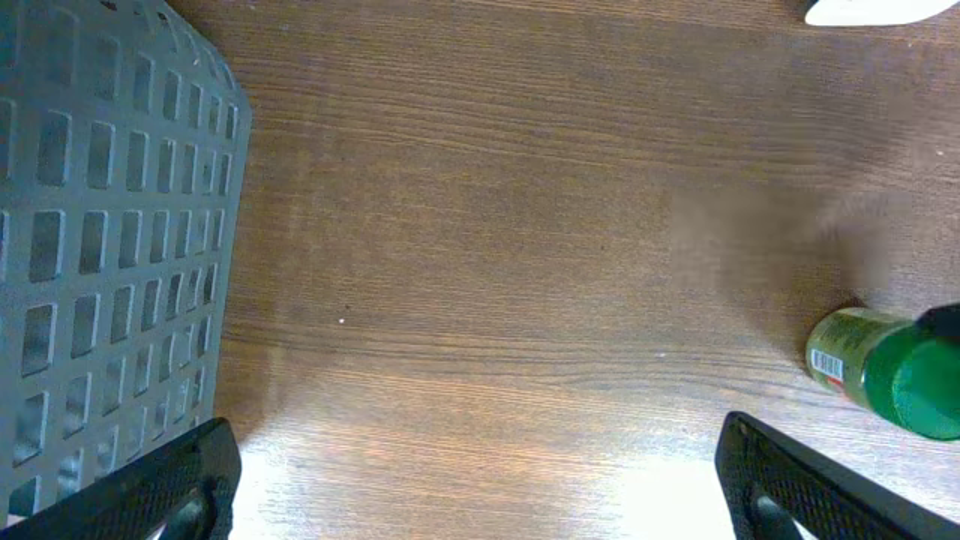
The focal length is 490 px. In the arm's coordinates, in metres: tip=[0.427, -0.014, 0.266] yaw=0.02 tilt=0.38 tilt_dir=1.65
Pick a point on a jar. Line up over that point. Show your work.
Jar: at (885, 368)
Spot straight below the gripper: (489, 287)
Offset right in the image ≈ 0.234 m
Offset up in the image ≈ -0.036 m
Image right, in the arm's axes = (cos(yaw), sin(yaw)) = (cos(0.02), sin(0.02)) = (1.000, 0.020)
Image up, in the arm's axes = (-sin(yaw), cos(yaw)) = (-0.020, 1.000)
Move = offset right × image right + offset up × image up = 0.234 × (1.000, 0.020) + (-0.036) × (-0.020, 1.000) = (0.235, -0.031) m
New position = tip + move = (0.427, -0.014) + (0.235, -0.031) = (0.662, -0.045) m
Distance to move = √(0.235² + (-0.031)²) = 0.237 m
Lined up to begin with (within 0.02 m)? 0.237 ≥ 0.02, so no
